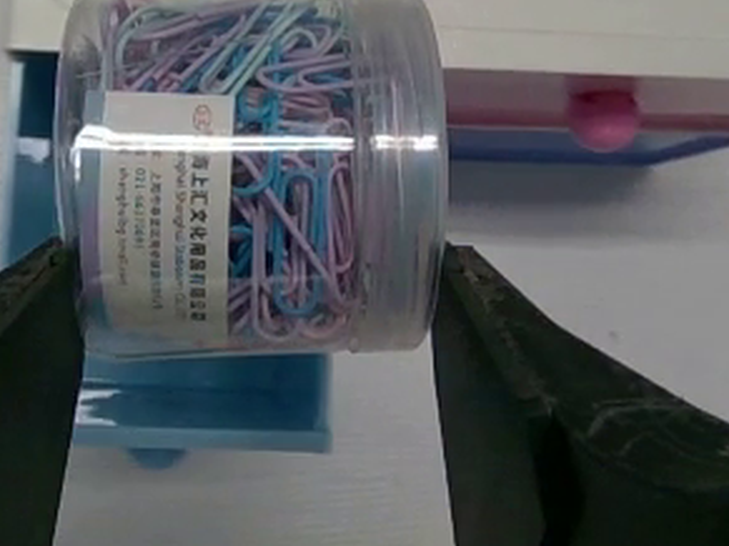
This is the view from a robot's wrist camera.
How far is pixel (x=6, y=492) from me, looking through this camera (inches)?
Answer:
4.2
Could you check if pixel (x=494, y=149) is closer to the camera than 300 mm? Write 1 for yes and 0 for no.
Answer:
0
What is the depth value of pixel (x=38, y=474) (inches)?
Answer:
4.7
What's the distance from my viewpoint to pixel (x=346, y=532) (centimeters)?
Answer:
37.5
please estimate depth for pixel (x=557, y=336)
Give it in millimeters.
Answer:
107
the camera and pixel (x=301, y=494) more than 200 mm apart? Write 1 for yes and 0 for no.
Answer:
1
